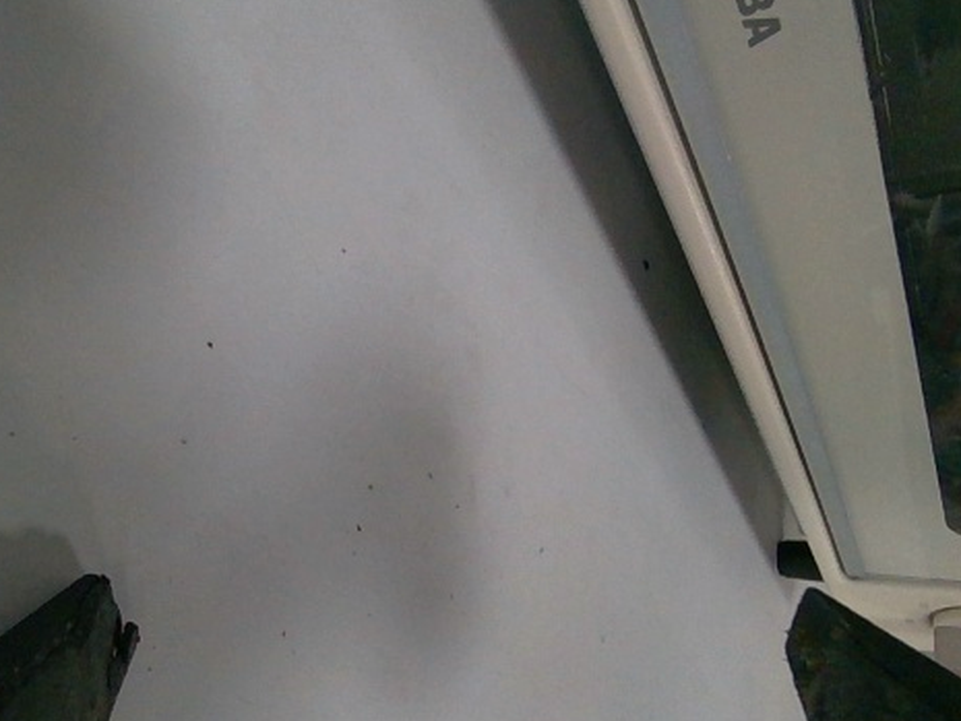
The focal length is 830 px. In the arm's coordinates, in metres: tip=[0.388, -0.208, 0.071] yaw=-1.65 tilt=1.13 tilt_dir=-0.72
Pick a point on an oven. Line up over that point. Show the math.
Oven: pixel (782, 263)
Going straight down, the gripper lands at: (261, 621)
Offset right in the image ≈ 0.106 m
Offset up in the image ≈ 0.090 m
Image right, in the arm's axes = (cos(yaw), sin(yaw)) = (cos(-1.65), sin(-1.65)) = (-0.079, -0.997)
Image up, in the arm's axes = (-sin(yaw), cos(yaw)) = (0.997, -0.079)
Move = offset right × image right + offset up × image up = 0.106 × (-0.079, -0.997) + 0.090 × (0.997, -0.079) = (0.081, -0.113) m
New position = tip + move = (0.388, -0.208) + (0.081, -0.113) = (0.469, -0.321) m
Length of the move = √(0.081² + (-0.113)²) = 0.139 m
Already lined up (within 0.02 m)? 0.139 ≥ 0.02, so no
